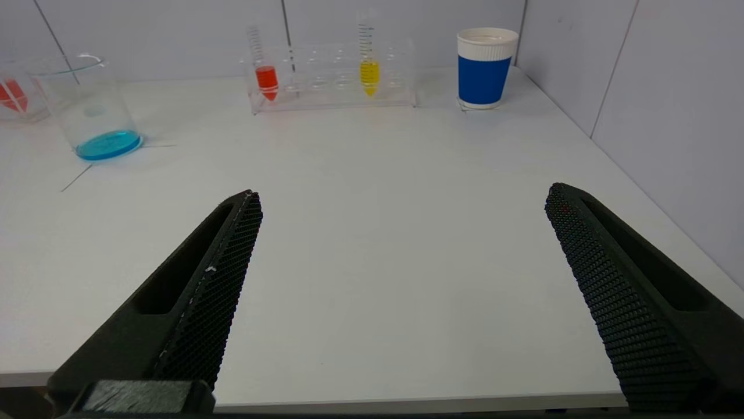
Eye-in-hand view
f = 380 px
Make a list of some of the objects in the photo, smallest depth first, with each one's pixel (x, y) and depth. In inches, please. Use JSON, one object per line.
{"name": "clear beaker", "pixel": [81, 92], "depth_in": 16.0}
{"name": "blue and white cup", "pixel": [485, 54], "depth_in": 18.4}
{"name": "yellow liquid tube", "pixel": [369, 69], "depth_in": 20.5}
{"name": "red liquid tube", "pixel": [266, 75], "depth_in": 20.6}
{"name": "clear test tube rack", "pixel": [323, 76], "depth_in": 21.9}

